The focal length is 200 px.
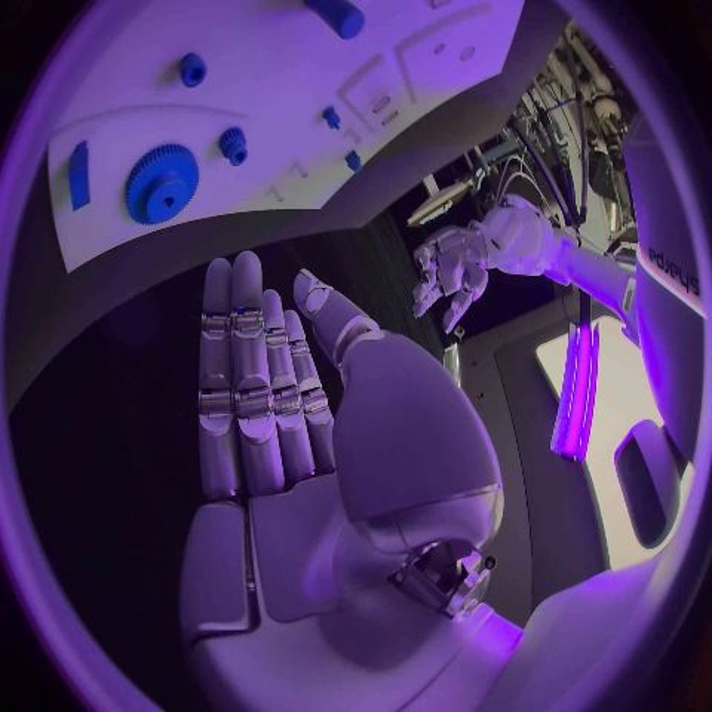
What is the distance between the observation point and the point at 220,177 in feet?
0.449

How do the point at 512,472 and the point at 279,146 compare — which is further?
the point at 512,472

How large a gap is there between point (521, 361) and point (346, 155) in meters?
2.493

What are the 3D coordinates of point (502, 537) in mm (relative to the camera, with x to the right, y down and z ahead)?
(1037, 1001, 916)

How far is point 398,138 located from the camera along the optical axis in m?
0.259

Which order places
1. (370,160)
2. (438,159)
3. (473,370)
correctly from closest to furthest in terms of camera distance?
(370,160) < (438,159) < (473,370)

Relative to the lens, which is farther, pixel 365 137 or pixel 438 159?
pixel 438 159

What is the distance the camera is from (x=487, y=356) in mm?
2163

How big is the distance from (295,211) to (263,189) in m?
0.132

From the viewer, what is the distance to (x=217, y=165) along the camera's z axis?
0.401 ft

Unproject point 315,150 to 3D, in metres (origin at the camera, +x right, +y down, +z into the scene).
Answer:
(-0.044, -0.201, 0.193)

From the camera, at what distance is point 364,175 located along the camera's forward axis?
0.340 metres

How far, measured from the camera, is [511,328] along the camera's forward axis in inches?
87.16

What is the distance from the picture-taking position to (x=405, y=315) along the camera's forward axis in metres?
1.871

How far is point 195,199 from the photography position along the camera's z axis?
0.134 m

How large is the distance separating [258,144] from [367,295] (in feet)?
3.977

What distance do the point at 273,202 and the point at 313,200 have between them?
100 mm

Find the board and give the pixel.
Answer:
(297,89)
